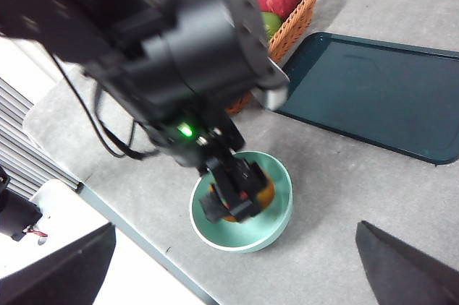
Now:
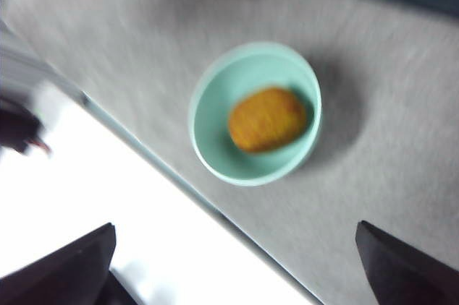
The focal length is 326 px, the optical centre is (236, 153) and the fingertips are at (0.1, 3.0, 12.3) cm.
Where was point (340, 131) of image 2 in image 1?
[305, 219]
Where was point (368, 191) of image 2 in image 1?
[328, 266]
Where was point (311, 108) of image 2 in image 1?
[285, 196]
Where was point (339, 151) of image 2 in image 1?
[305, 233]
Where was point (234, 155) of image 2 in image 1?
[217, 224]
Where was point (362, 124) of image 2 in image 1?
[321, 214]
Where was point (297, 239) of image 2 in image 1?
out of view
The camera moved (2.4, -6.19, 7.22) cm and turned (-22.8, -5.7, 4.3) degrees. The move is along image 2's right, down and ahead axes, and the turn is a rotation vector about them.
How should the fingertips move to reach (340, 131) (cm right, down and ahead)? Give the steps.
Match in image 1: (305, 219)
Lens distortion: small
Without the rotation = (305, 219) rotated by (22.8, 5.7, -4.3) degrees = (340, 81)
Parallax in y = 81 - 131 = -50 px
Pixels from centre = 81 - 153 = -72 px
Depth = (focal length * move down - pixels from centre * move ahead) / parallax = (326 * (-6.19) - (-72) * 7.22) / (-50) = (-2017.94 - (-519.84)) / (-50) = -1498.1 / (-50) = 30.0 cm
Right of the camera = (x - centre x) * depth / focal length = (340 - 236) * 30.0 / 326 = 9.6 cm
Down from the camera = (y - centre y) * depth / focal length = (131 - 153) * 30.0 / 326 = -2.0 cm
Offset = (right, down, depth) - fingertips = (9.6, -2.0, 30.0) - (0.1, 3.0, 12.3) = (9.5, -5.0, 17.7) cm
Between the fingers? no
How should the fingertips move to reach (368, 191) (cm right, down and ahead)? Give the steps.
Match in image 1: (328, 266)
Lens distortion: small
Without the rotation = (328, 266) rotated by (22.8, 5.7, -4.3) degrees = (362, 125)
Parallax in y = 125 - 191 = -66 px
Pixels from centre = 125 - 153 = -28 px
Depth = (focal length * move down - pixels from centre * move ahead) / parallax = (326 * (-6.19) - (-28) * 7.22) / (-66) = (-2017.94 - (-202.16)) / (-66) = -1815.78 / (-66) = 27.5 cm
Right of the camera = (x - centre x) * depth / focal length = (368 - 236) * 27.5 / 326 = 11.1 cm
Down from the camera = (y - centre y) * depth / focal length = (191 - 153) * 27.5 / 326 = 3.2 cm
Offset = (right, down, depth) - fingertips = (11.1, 3.2, 27.5) - (0.1, 3.0, 12.3) = (11.0, 0.2, 15.2) cm
Between the fingers? no
